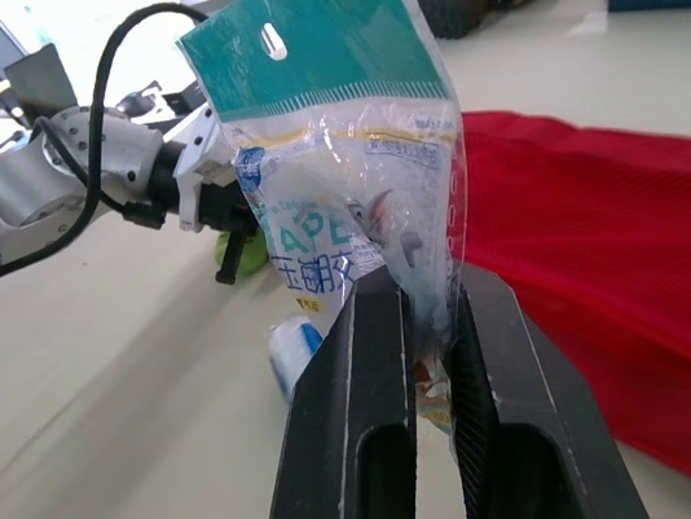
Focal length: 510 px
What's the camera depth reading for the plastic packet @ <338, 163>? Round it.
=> roughly 4 in
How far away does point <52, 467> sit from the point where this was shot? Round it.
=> roughly 12 in
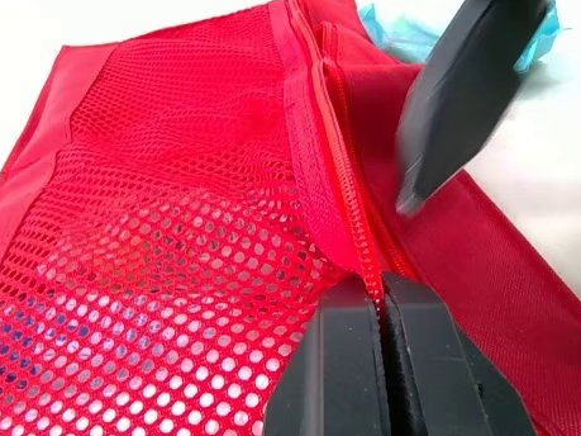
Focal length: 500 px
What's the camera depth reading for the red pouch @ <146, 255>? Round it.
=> roughly 5 in
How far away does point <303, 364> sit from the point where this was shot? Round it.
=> roughly 3 in
